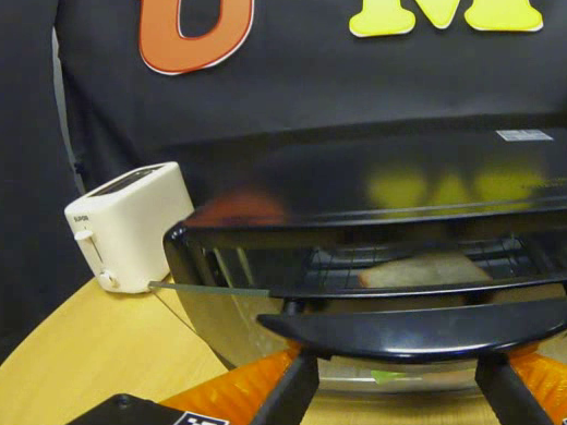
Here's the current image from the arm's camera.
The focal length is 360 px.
**Question:** At what distance from the camera does pixel column 339, row 16 appear (millimetres)? A rough figure will do.
**Answer:** Approx. 500 millimetres

**Question:** At what distance from the camera does pixel column 205, row 72 appear (millimetres)? A rough figure will do.
**Answer:** Approx. 607 millimetres

**Question:** At what distance from the camera does pixel column 523, row 7 appear (millimetres)? A rough figure will do.
**Answer:** Approx. 380 millimetres

